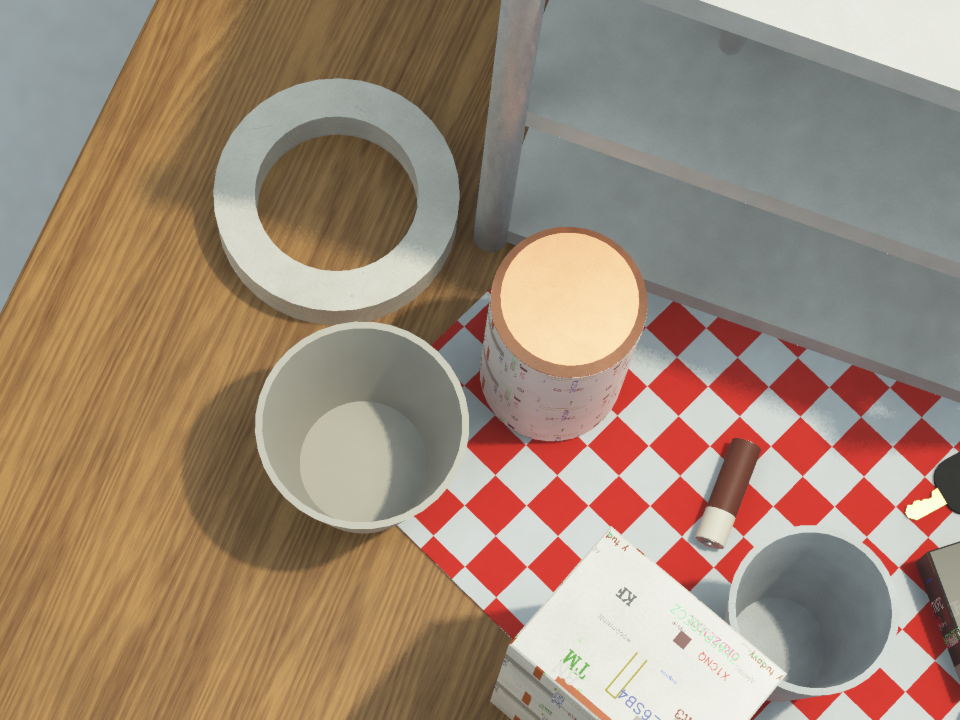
The photo places the cup located at 815,609 at a depth of 109.9 cm.
The camera is separated from the battery located at 728,493 by 110.9 cm.
Along the camera's viewing axis, the can located at 561,332 is 101.4 cm out.
The camera is separated from the spot at pixel 232,233 by 112.5 cm.
The distance between the lens and the spot at pixel 515,292 is 101.8 cm.
The direct distance between the battery located at 728,493 and the can located at 561,332 works out to 14.3 cm.
From the lens, the spot at pixel 856,646 is about 105.2 cm away.
